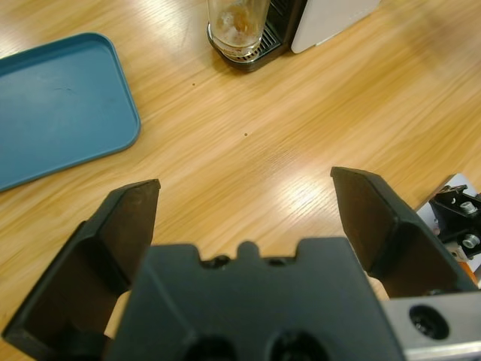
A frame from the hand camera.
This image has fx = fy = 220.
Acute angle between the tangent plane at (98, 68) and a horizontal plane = 1 degree
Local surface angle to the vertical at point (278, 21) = 2 degrees
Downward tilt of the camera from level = 76 degrees
